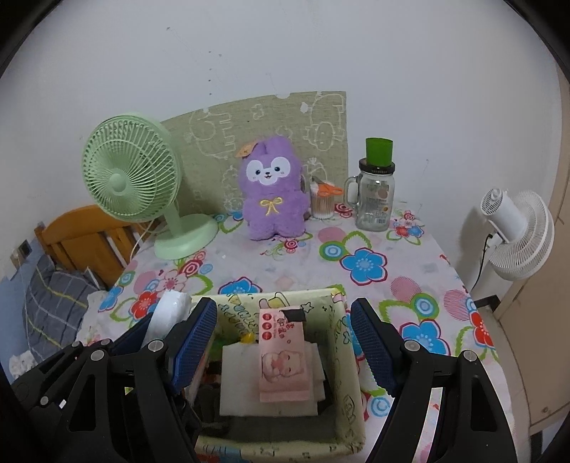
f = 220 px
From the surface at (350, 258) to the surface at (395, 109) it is 0.373 m.
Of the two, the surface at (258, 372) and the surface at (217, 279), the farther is the surface at (217, 279).
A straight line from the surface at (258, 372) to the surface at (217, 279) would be 0.242 m long.
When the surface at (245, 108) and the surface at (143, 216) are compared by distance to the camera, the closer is the surface at (143, 216).
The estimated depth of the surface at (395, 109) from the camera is 0.396 m.
